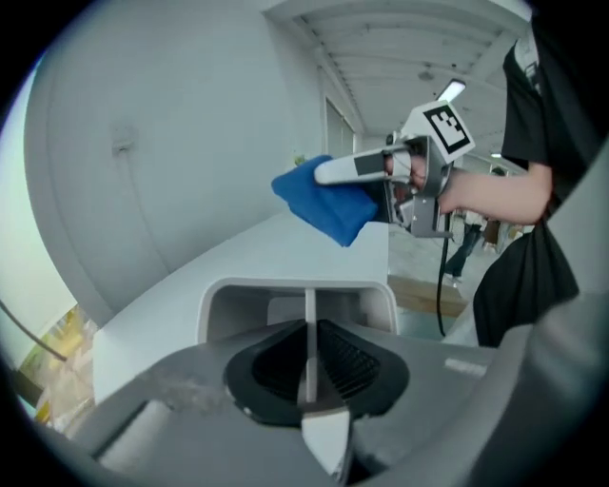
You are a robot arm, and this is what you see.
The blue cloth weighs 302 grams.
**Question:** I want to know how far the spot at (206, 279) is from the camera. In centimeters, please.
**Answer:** About 37.4 centimeters.

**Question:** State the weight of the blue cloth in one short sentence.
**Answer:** The blue cloth weighs 302 grams.

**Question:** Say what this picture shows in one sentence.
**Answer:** A person in dark clothing uses a hand-held gripper device with a black-and-white square marker to hold a folded blue cloth above a white surface, seen past another gripper in the foreground.

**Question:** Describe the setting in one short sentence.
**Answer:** It is an indoor room with pale walls and a white tabletop.

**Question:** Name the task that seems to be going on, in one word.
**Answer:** Wiping

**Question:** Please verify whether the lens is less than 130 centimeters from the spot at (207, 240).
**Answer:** Yes.

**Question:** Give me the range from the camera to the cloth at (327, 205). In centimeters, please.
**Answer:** About 16.1 centimeters.

